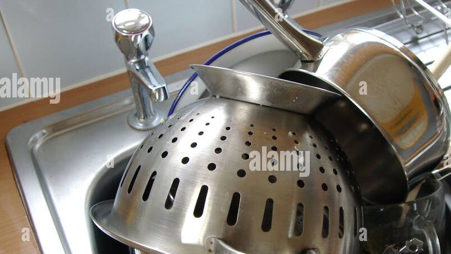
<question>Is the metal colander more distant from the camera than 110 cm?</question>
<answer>no</answer>
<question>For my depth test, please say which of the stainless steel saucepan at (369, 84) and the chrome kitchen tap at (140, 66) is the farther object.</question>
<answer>It's the chrome kitchen tap.</answer>
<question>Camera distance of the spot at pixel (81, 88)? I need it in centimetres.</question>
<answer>Around 93.5 cm.</answer>
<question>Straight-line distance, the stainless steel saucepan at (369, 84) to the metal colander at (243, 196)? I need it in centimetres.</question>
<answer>Just about 16.4 cm.</answer>
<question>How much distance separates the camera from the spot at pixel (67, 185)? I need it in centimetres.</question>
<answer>The camera is 79.4 cm from the spot at pixel (67, 185).</answer>
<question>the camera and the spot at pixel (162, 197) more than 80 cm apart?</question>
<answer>no</answer>
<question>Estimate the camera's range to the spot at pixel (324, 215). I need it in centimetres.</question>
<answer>60.9 cm from the camera.</answer>
